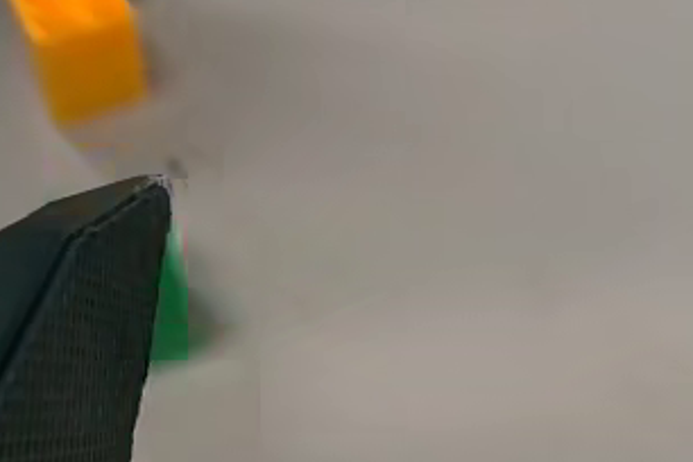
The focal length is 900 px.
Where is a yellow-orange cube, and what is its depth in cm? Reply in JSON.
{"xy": [75, 16], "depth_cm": 26.6}
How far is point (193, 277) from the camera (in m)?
0.242
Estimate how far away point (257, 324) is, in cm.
23.2
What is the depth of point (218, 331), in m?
0.230
